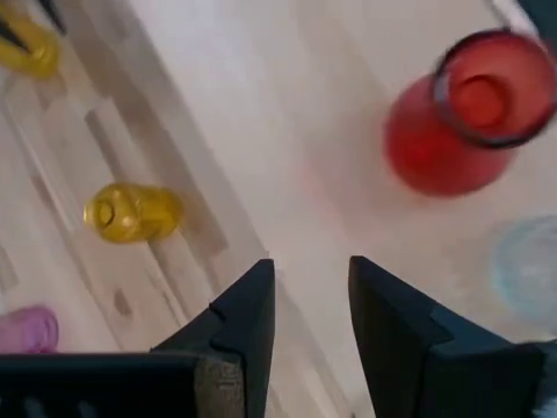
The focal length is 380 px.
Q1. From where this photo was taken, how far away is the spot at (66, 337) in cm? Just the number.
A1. 45.8

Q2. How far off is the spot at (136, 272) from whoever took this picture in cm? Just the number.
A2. 43.9

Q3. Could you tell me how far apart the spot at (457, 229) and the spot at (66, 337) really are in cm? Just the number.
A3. 45.8

